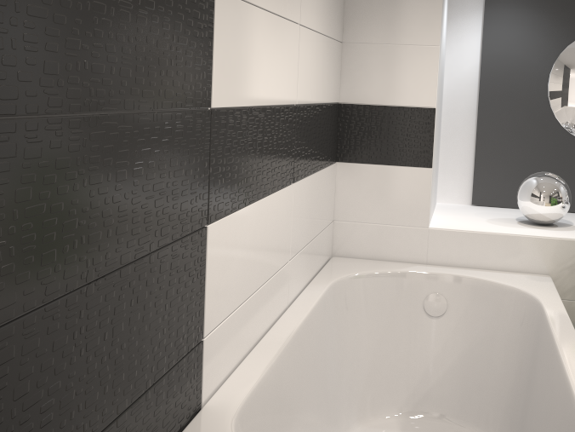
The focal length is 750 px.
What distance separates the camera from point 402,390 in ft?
11.2

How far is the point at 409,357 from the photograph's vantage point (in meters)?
3.40

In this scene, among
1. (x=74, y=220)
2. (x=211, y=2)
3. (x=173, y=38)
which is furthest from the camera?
(x=211, y=2)

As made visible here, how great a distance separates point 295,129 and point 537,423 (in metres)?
1.30

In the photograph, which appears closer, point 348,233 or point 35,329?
point 35,329

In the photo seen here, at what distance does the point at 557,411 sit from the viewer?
2.23 m

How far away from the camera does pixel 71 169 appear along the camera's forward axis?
1188 mm

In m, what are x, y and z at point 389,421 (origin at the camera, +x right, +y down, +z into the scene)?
(0.45, 0.90, 3.36)

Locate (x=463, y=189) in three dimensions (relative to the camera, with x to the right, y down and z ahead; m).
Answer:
(1.00, -0.15, 4.26)

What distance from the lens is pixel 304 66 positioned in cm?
273

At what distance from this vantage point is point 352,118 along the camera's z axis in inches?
138

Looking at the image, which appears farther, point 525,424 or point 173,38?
point 525,424

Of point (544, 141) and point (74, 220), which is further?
point (544, 141)

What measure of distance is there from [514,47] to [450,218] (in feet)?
3.51

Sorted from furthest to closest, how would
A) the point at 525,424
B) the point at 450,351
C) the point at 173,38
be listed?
the point at 450,351
the point at 525,424
the point at 173,38

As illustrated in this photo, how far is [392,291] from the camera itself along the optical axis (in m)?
3.38

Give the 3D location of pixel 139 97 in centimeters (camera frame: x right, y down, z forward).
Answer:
(-27, -22, 140)

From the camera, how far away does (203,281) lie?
1.84m

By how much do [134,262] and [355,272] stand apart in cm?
197

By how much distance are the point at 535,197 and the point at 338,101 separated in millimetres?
1061

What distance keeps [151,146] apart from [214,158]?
38 cm

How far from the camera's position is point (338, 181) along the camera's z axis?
356cm

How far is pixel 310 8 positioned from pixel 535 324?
4.95ft
